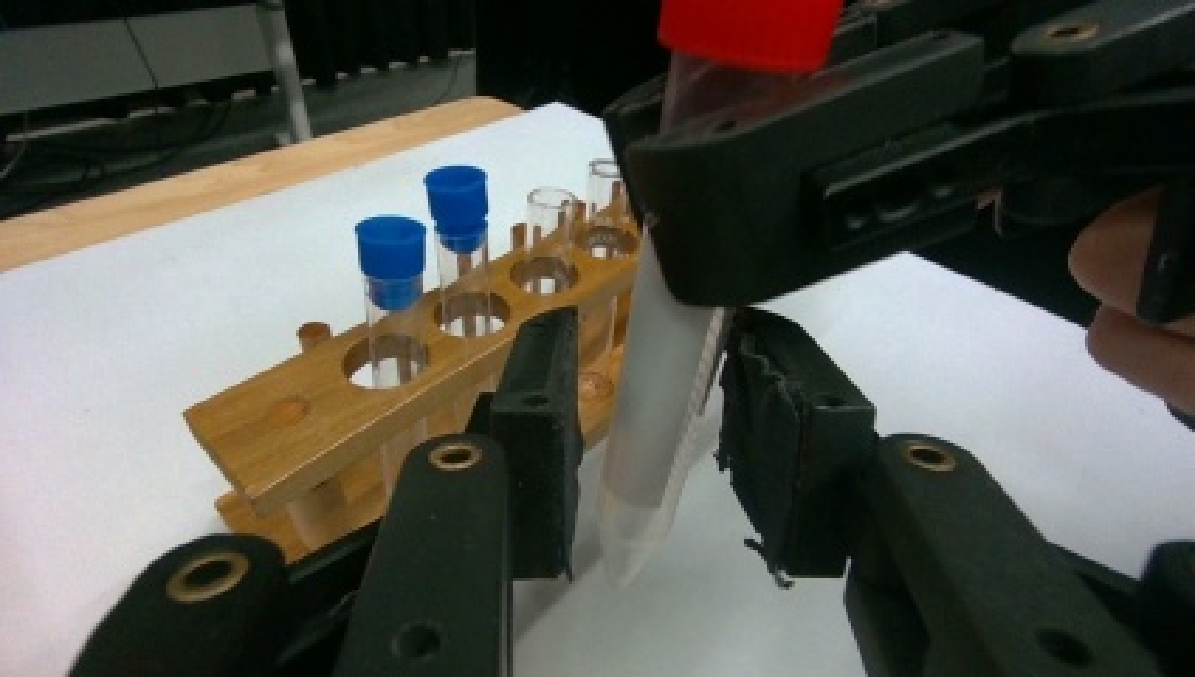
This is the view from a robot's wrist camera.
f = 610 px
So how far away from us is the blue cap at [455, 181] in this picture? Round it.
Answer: The camera is 6 inches from the blue cap at [455, 181].
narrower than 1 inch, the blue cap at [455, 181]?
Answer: Yes.
